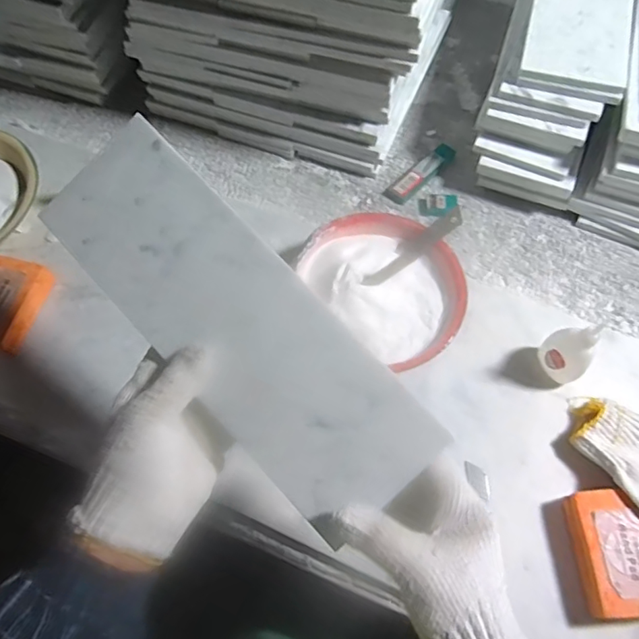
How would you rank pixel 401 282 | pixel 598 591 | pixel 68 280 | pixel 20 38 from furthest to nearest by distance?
1. pixel 20 38
2. pixel 68 280
3. pixel 401 282
4. pixel 598 591

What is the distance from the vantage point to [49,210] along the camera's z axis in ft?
1.25

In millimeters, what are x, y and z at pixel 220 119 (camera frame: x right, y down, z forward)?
(-122, -246, 667)

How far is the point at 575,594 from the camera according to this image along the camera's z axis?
435mm

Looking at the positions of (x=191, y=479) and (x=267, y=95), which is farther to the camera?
(x=267, y=95)

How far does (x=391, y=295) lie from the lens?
0.52m

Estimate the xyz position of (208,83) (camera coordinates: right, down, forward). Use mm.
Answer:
(-128, -273, 627)

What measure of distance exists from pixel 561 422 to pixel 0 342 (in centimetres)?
53.9

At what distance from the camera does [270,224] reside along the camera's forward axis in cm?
59.7

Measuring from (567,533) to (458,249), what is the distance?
301 millimetres

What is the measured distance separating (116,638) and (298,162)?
1.701 feet

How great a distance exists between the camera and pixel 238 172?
65.6 centimetres

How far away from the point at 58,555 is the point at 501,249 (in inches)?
19.67

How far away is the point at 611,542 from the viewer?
1.409 ft

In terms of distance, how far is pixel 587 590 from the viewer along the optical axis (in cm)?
42.3

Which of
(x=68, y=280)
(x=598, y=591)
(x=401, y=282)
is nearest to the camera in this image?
(x=598, y=591)

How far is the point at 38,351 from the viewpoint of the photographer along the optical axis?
54.1 cm

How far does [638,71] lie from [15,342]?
0.67 m

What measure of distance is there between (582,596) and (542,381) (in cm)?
18.3

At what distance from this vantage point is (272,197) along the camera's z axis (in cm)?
63.8

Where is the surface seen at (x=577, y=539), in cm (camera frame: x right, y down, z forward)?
(21.0, 17.9, 44.0)

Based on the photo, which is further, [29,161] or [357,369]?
[29,161]

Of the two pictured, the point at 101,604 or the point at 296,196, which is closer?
the point at 101,604
